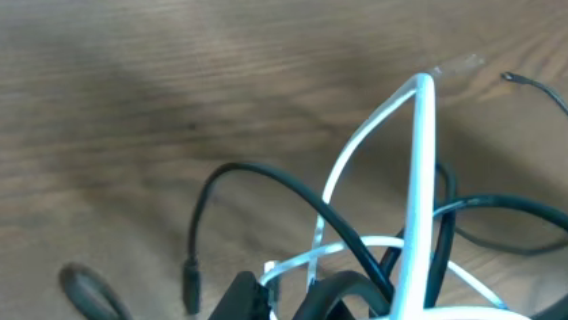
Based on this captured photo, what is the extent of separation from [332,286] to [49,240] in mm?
259

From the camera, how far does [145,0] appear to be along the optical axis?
1.213 ft

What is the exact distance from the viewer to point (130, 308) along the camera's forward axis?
290 mm

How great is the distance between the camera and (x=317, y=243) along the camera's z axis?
1.122 ft

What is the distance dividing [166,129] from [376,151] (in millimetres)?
185

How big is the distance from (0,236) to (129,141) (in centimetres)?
10.1

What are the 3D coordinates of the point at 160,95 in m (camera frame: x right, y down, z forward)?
(-0.097, -0.051, 0.346)

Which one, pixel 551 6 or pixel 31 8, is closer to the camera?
pixel 31 8

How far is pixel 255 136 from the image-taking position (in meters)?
0.362

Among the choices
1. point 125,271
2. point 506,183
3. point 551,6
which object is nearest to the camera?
point 125,271

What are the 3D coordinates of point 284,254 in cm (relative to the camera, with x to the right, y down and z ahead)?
(0.0, 7.1, 33.8)

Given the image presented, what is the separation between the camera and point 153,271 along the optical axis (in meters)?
0.302

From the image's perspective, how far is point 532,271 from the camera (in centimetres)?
41.3

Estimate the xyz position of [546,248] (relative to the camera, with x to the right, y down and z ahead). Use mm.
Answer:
(257, 87, 429)

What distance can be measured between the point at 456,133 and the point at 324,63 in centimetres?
15.1

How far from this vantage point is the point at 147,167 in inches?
12.75

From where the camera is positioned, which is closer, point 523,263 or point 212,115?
point 212,115

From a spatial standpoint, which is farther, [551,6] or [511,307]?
[551,6]

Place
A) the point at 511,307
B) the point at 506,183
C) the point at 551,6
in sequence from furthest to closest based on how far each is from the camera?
the point at 551,6, the point at 506,183, the point at 511,307

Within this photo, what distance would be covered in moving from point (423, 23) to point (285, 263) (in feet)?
1.028

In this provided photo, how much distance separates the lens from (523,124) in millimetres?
478

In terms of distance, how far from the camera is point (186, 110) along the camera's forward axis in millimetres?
349

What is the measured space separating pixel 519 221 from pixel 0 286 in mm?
433
